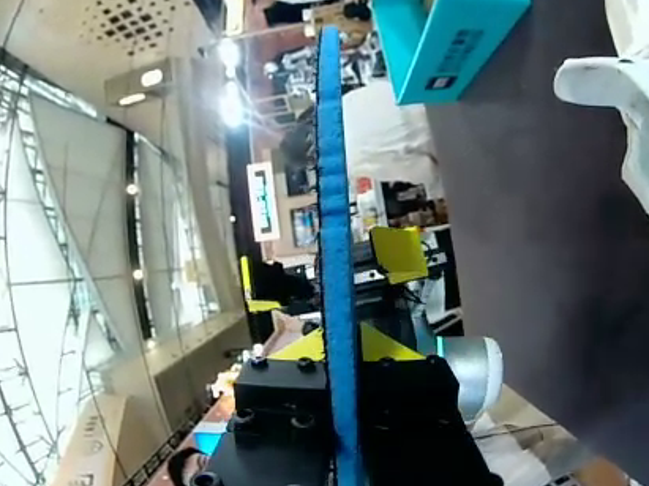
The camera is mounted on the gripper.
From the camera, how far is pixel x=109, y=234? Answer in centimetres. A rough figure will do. Around 489 centimetres
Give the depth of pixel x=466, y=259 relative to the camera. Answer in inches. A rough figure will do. Around 31 inches
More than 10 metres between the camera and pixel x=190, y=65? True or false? False
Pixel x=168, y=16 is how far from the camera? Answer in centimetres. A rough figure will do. Around 460 centimetres
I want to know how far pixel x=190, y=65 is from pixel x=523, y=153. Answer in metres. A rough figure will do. Around 6.79 metres
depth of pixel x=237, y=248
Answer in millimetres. Around 6955 millimetres
